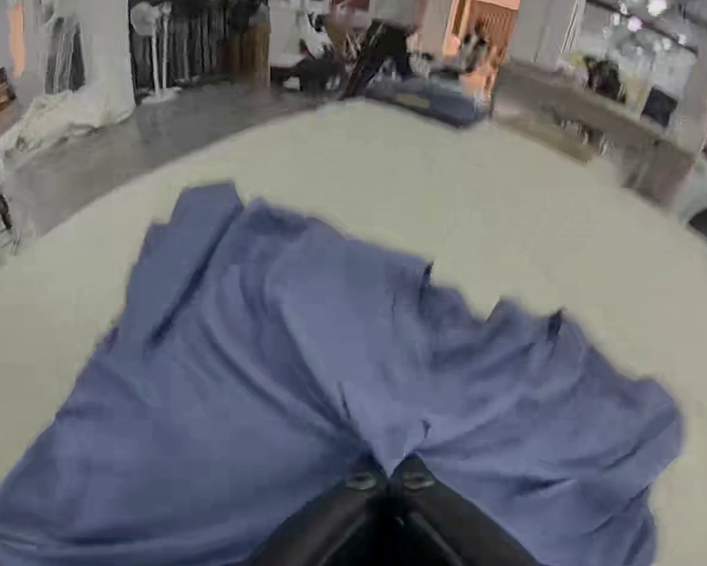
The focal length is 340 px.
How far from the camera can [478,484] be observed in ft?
0.472

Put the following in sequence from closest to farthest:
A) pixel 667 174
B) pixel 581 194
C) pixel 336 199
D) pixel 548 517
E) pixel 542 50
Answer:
pixel 548 517, pixel 336 199, pixel 581 194, pixel 667 174, pixel 542 50

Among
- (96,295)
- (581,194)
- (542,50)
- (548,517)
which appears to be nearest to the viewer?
(548,517)

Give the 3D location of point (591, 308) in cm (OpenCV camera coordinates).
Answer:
(23.5, 2.3, 28.6)

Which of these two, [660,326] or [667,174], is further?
[667,174]

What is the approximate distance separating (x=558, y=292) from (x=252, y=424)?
293mm

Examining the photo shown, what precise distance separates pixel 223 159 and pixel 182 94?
362.1 cm

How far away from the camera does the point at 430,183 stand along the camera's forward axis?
42.8 centimetres

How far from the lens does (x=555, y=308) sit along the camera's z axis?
0.919 ft

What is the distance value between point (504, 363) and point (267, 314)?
0.163 m

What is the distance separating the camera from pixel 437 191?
0.414 metres

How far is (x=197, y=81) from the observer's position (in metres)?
3.456

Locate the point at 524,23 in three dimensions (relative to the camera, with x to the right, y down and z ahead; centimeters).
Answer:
(261.0, -426.1, 406.3)

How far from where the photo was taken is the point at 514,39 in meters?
4.331

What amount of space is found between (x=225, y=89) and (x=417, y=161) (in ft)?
11.893

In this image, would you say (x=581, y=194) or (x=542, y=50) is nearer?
(x=581, y=194)

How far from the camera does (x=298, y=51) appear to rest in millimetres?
2941

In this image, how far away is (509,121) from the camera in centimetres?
149.9

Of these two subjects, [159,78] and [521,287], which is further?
[159,78]

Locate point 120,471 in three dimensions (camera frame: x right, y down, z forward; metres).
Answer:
(-0.126, 0.096, 0.138)

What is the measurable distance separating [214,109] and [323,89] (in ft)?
3.492

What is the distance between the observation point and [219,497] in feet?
0.458

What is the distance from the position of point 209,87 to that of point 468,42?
106.87 inches
